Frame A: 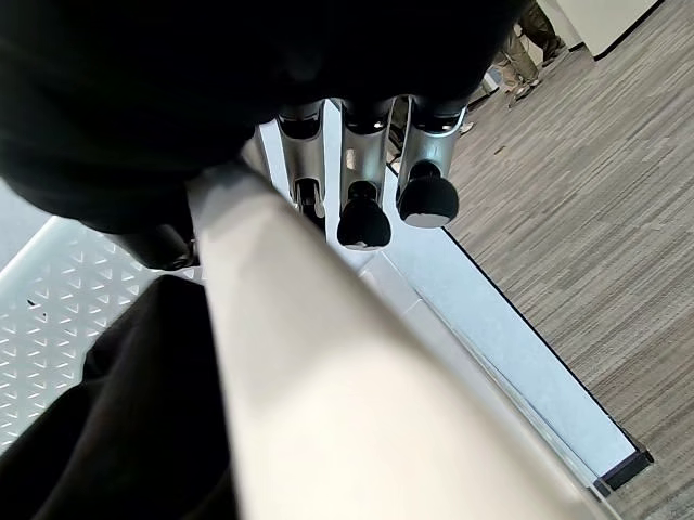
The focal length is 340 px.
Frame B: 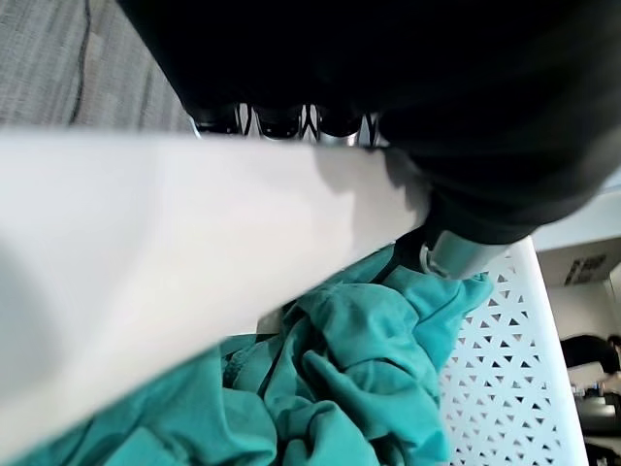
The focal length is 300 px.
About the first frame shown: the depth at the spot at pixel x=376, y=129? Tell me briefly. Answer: Maybe 10.7 centimeters.
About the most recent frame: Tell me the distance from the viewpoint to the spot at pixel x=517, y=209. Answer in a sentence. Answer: It's 7.3 centimeters away.
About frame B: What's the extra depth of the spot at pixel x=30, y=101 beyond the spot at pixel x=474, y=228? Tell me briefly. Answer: About 46.5 centimeters.
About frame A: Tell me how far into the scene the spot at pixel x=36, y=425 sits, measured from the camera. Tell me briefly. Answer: Roughly 11.7 centimeters.
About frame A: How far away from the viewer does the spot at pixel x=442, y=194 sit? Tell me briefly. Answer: Roughly 12.2 centimeters from the viewpoint.
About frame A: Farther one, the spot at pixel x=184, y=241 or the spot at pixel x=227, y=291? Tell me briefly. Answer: The spot at pixel x=184, y=241, by depth.
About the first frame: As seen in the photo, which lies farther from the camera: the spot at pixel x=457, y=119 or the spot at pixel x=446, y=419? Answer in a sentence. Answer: The spot at pixel x=457, y=119 is the more distant one.
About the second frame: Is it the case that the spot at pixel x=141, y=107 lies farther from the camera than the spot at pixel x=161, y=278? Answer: yes
